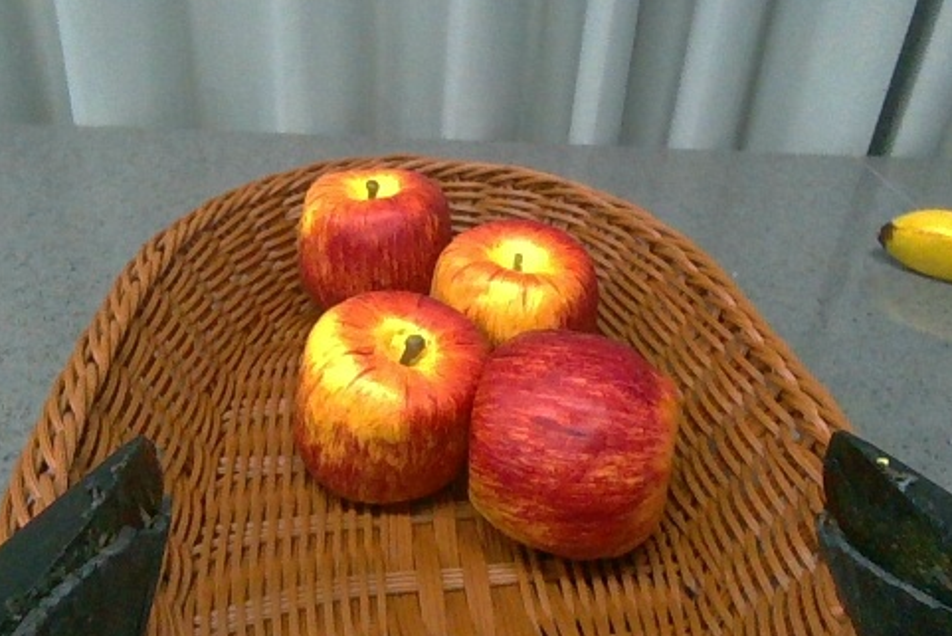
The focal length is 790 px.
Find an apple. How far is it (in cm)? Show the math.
Location: (576, 417)
Opposite edges: (554, 553), (588, 334)
Apparent size = sqrt((588 - 554)^2 + (553 - 334)^2) = 222 px
Actual size ≈ 6.7 cm
Distance = focal length * actual size / apparent size = 790 * 6.7 / 222 = 23.8 cm
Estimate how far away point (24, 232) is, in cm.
47.4
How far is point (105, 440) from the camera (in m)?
0.240
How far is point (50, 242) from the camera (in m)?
0.461
